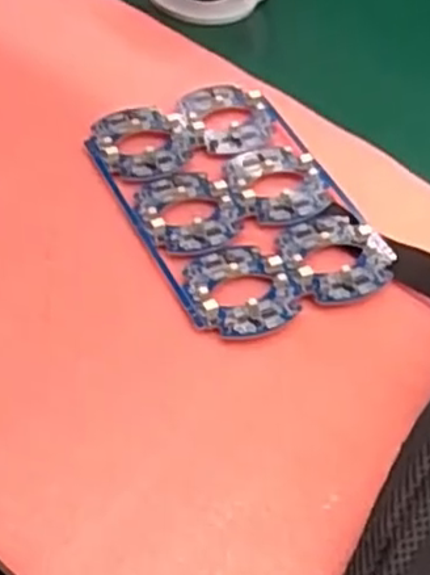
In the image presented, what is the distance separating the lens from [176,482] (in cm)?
37.4

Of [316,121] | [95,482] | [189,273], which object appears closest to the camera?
[95,482]

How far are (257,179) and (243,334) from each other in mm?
123

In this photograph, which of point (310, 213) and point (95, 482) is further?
point (310, 213)

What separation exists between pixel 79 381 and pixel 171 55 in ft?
0.988

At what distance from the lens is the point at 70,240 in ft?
1.562

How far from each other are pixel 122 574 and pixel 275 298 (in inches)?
7.60

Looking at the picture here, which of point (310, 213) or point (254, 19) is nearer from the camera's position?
point (310, 213)

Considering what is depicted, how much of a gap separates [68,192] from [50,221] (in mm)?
26

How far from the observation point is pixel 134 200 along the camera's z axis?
1.633 feet

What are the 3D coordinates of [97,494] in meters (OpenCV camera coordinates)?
(-0.060, 0.106, 0.365)

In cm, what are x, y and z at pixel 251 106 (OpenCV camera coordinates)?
(2.3, -12.5, 57.0)

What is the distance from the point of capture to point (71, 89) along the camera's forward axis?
56.8cm

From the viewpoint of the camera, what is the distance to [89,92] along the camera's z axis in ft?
1.851

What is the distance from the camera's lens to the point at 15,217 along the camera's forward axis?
0.485m

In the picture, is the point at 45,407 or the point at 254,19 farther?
the point at 254,19

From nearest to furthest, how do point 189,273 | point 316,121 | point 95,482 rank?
point 95,482
point 189,273
point 316,121

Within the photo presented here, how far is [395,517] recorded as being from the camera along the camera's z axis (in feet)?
1.110

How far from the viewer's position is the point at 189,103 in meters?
0.563

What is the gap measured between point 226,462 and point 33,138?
28.2 centimetres

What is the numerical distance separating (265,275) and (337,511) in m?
0.156

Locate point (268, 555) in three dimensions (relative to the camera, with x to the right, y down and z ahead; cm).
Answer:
(2.7, 13.2, 35.4)

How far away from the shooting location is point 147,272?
1.517ft
